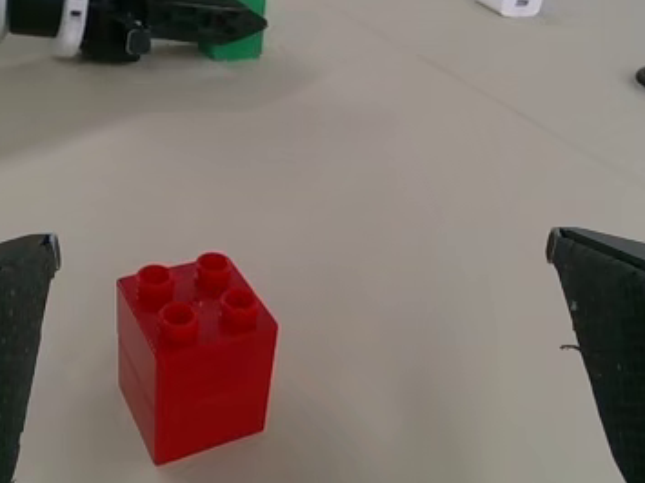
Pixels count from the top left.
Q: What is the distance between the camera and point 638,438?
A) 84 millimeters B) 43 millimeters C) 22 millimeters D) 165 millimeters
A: A
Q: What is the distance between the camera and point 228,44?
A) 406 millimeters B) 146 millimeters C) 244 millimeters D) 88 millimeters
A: A
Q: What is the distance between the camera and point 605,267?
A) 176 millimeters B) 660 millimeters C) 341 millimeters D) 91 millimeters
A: D
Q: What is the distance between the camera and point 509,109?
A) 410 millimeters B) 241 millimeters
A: A
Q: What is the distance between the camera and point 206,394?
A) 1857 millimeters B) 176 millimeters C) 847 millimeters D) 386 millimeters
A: B
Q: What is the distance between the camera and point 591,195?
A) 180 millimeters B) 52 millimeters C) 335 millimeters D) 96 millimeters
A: C
